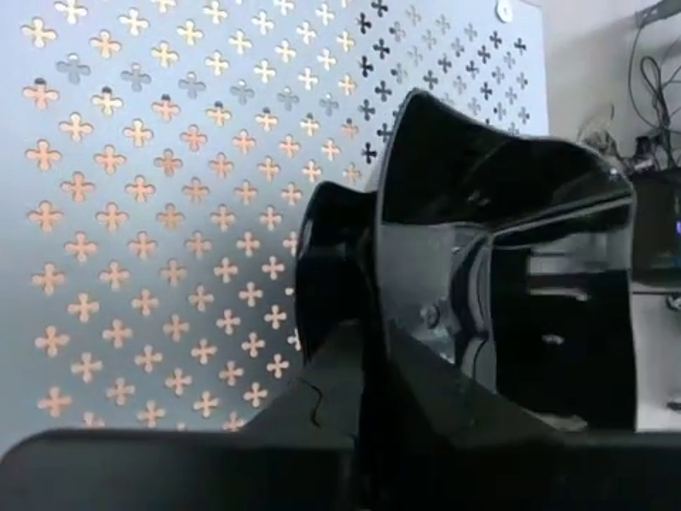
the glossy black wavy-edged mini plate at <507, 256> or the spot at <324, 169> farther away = the spot at <324, 169>
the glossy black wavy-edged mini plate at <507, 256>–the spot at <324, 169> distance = 6 cm
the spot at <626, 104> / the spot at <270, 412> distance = 263 cm
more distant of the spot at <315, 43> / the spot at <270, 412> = the spot at <315, 43>
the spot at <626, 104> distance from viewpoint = 221 cm
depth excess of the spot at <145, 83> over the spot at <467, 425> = 7 cm
